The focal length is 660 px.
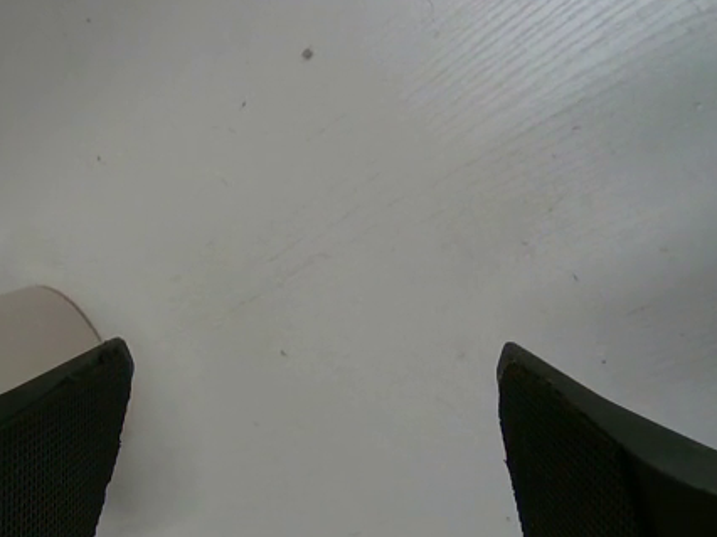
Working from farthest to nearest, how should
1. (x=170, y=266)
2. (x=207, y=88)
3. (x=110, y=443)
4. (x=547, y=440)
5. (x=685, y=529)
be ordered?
(x=170, y=266), (x=207, y=88), (x=110, y=443), (x=547, y=440), (x=685, y=529)

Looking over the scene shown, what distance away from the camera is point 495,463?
0.363 meters

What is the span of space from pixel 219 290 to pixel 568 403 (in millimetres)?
365

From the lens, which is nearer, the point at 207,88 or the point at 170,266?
the point at 207,88

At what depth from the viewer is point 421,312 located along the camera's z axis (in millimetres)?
362

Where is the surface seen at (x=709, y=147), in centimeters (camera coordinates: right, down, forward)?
(13.9, -4.8, 26.4)

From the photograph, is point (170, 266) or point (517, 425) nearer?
point (517, 425)

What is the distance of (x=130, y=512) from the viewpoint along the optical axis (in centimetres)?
60.8

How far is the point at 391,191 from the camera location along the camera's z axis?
13.78 inches

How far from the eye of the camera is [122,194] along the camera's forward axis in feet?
1.561

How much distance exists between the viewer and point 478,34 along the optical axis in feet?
0.990

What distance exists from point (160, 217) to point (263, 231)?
9.5 centimetres

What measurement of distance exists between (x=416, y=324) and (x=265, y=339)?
119mm

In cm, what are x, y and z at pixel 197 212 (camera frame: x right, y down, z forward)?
(-10.7, -3.7, 43.7)

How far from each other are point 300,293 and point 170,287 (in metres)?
0.122

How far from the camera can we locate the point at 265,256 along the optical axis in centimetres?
41.4

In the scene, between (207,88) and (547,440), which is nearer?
(547,440)

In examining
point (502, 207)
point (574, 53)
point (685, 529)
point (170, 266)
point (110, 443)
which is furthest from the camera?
point (170, 266)

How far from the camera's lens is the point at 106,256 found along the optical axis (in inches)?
20.03

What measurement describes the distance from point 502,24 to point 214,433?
13.97 inches

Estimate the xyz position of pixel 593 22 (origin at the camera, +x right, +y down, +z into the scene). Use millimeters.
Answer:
(96, -101, 275)

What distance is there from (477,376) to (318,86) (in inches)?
6.97

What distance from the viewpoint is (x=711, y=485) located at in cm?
7.2
